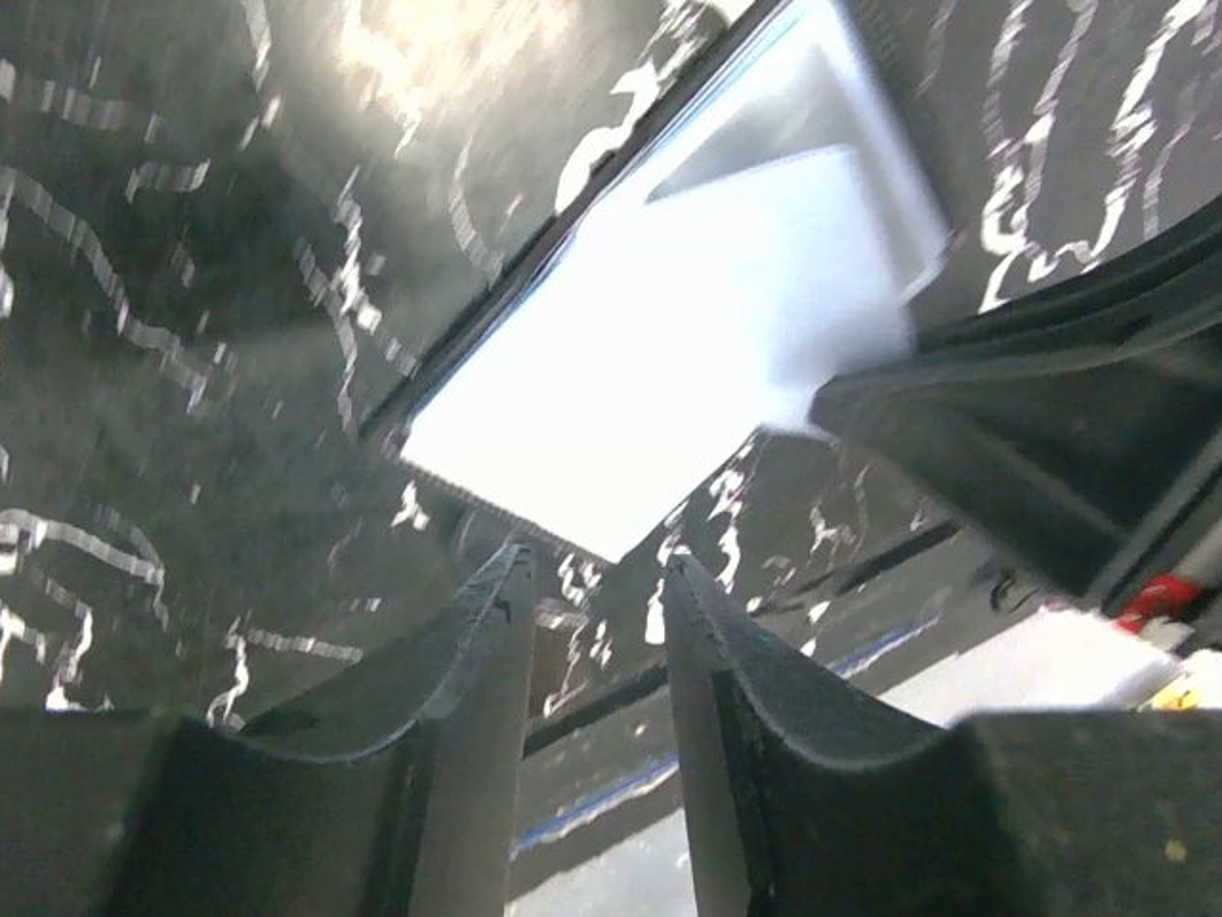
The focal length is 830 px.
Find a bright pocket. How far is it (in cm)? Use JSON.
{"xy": [674, 323], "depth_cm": 22.1}
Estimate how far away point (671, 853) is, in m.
0.48
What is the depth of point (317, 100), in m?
0.15
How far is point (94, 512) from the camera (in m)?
0.18
